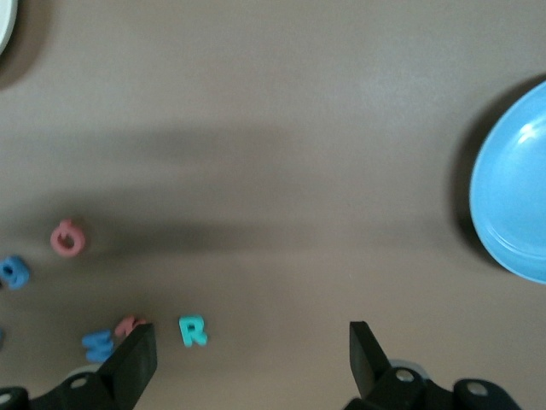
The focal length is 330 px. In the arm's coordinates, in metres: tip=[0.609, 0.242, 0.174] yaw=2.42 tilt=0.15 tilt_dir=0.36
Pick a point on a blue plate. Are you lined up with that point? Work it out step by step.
Blue plate: at (508, 174)
Spot straight below the gripper: (274, 222)
Error right in the picture ≈ 0.222 m
Error up in the picture ≈ 0.047 m
Picture right, in the arm's axes = (cos(yaw), sin(yaw)) = (cos(2.42), sin(2.42)) = (-0.751, 0.661)
Picture up, in the arm's axes = (-sin(yaw), cos(yaw)) = (-0.661, -0.751)
Move = error right · picture right + error up · picture up = 0.222 · (-0.751, 0.661) + 0.047 · (-0.661, -0.751) = (-0.198, 0.111) m
Goal = tip + move = (0.609, 0.242) + (-0.198, 0.111) = (0.411, 0.353) m
Length of the move = √((-0.198)² + 0.111²) = 0.227 m
Lined up (within 0.02 m)? 0.227 ≥ 0.02, so no
